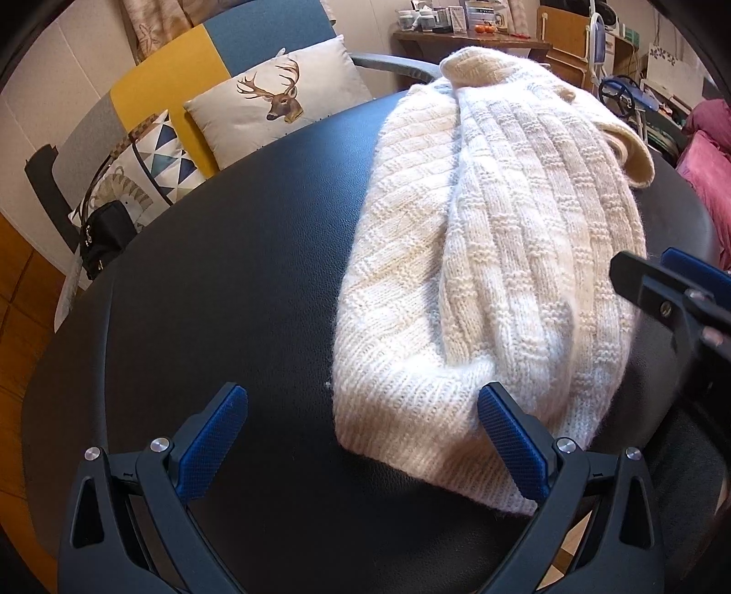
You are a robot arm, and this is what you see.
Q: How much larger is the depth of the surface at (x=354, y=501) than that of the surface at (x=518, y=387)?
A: About 2.8 cm.
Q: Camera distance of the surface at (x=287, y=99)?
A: About 62.4 cm.
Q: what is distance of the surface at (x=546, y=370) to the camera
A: Roughly 11.5 cm.
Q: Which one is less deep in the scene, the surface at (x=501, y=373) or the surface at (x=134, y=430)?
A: The surface at (x=501, y=373) is the nearer one.
